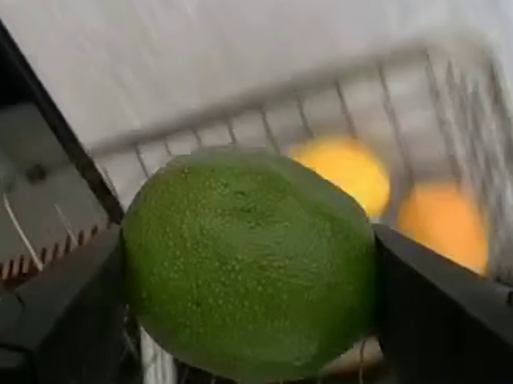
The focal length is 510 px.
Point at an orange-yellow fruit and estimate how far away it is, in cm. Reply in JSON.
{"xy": [443, 224], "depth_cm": 31.6}
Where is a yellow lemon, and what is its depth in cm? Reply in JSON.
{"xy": [335, 158], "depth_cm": 32.2}
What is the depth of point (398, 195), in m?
0.360
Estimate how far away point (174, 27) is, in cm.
37.0
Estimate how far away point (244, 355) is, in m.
0.091
